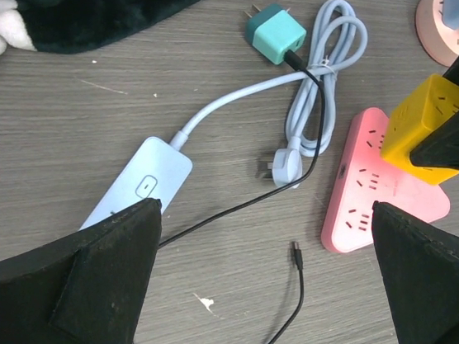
As the camera sees it, on which side, left or right, is the yellow cube at (437, 98) free to be touched without a sideways swipe also catching the teal adapter? Answer in JSON.
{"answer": "right"}
If the image were flipped only top to bottom, which side of the yellow cube at (437, 98) would the teal adapter be on, left or right? Answer in JSON.
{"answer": "left"}
